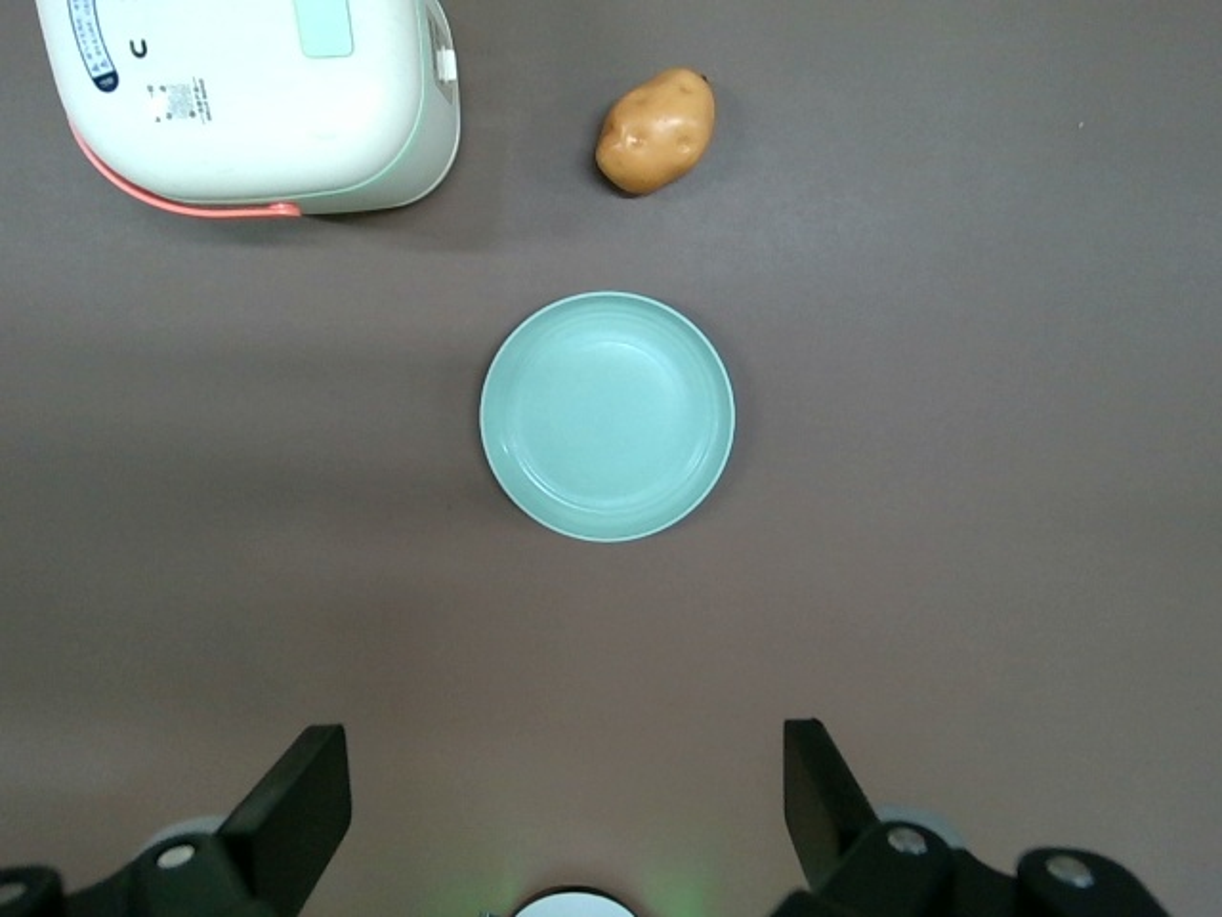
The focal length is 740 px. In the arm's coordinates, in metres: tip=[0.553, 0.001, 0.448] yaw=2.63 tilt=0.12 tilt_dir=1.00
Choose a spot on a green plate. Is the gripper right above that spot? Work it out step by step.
Green plate: pixel (608, 400)
Where the gripper would land: (612, 389)
Offset right in the picture ≈ -0.004 m
Offset up in the picture ≈ -0.008 m
Picture right, in the arm's axes = (cos(yaw), sin(yaw)) = (cos(2.63), sin(2.63)) = (-0.872, 0.490)
Picture up, in the arm's axes = (-sin(yaw), cos(yaw)) = (-0.490, -0.872)
Move = offset right × picture right + offset up × picture up = -0.004 × (-0.872, 0.490) + (-0.008) × (-0.490, -0.872) = (0.007, 0.005) m
Target = tip + move = (0.553, 0.001) + (0.007, 0.005) = (0.560, 0.006) m
Length of the move = √(0.007² + 0.005²) = 0.009 m
Lined up (within 0.02 m)? 0.009 < 0.02, so yes
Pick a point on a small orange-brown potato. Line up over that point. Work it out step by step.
Small orange-brown potato: pixel (655, 138)
Where the gripper would land: (612, 389)
Offset right in the picture ≈ 0.035 m
Offset up in the picture ≈ 0.179 m
Picture right, in the arm's axes = (cos(yaw), sin(yaw)) = (cos(2.63), sin(2.63)) = (-0.872, 0.490)
Picture up, in the arm's axes = (-sin(yaw), cos(yaw)) = (-0.490, -0.872)
Move = offset right × picture right + offset up × picture up = 0.035 × (-0.872, 0.490) + 0.179 × (-0.490, -0.872) = (-0.118, -0.139) m
Target = tip + move = (0.553, 0.001) + (-0.118, -0.139) = (0.435, -0.138) m
Length of the move = √((-0.118)² + (-0.139)²) = 0.182 m
Lined up to begin with (within 0.02 m)? 0.182 ≥ 0.02, so no
